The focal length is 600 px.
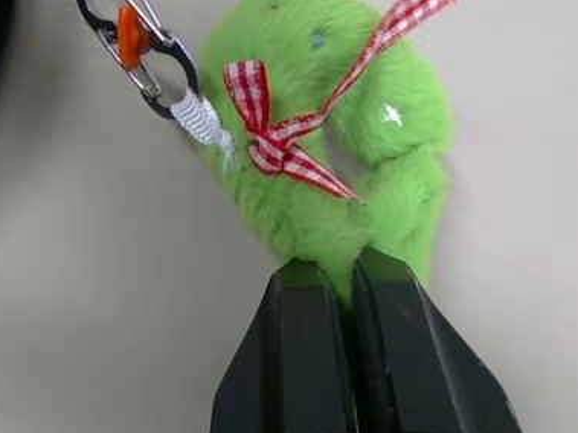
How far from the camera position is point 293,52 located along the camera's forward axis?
0.115 meters

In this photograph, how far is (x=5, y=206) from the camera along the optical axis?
0.111 metres

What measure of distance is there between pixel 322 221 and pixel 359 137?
23 millimetres

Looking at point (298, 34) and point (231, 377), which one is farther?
point (298, 34)

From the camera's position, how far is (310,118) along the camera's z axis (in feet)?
0.356

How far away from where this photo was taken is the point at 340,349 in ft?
0.237

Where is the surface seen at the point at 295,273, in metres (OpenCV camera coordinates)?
(0.001, 0.008, 0.085)

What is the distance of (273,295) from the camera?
0.081m

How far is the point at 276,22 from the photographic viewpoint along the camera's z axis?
0.119 m

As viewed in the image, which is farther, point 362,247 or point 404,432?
point 362,247

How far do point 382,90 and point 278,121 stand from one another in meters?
0.024

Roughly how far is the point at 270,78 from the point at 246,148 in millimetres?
16

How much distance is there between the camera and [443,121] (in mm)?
127

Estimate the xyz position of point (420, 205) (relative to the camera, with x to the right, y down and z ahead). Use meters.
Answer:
(0.024, -0.002, 0.113)

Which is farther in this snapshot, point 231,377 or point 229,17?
point 229,17

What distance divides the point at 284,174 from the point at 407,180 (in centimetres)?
2.5

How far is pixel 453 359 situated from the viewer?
7.1 cm
